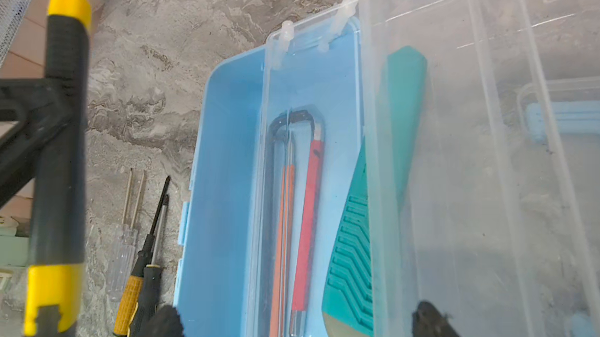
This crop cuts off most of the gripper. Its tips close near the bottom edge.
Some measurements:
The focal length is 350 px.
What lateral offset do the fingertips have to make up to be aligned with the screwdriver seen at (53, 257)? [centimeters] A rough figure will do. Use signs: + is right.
-8
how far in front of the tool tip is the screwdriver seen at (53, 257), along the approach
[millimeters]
26
